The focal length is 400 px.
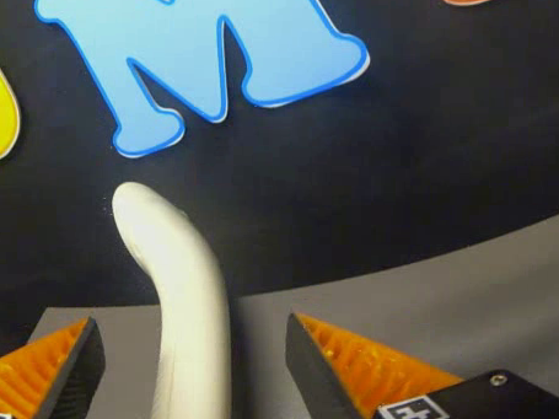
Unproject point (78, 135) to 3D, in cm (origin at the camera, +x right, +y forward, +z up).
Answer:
(-28.8, 51.8, 11.8)

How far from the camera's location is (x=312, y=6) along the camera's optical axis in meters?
0.395

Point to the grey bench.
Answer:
[532,284]

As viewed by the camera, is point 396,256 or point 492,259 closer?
point 492,259

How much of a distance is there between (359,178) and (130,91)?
33.1 centimetres

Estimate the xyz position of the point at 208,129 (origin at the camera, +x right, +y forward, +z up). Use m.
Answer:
(-0.091, 0.504, 0.118)

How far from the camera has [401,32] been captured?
1.328 ft

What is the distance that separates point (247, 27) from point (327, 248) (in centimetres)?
37.2

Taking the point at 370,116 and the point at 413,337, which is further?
the point at 370,116

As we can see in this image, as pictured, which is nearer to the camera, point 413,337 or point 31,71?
point 413,337

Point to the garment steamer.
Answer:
(182, 345)

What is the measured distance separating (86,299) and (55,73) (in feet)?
1.605

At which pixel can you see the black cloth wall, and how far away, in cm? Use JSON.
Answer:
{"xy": [495, 100], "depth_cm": 44.4}

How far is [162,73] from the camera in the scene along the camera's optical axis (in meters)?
0.459

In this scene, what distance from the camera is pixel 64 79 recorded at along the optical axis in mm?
465

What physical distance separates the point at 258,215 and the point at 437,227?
0.882 feet

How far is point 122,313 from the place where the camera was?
0.289 meters

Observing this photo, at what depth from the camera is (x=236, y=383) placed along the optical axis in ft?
0.711

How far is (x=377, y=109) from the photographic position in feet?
1.541

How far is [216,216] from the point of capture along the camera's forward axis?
0.577 m
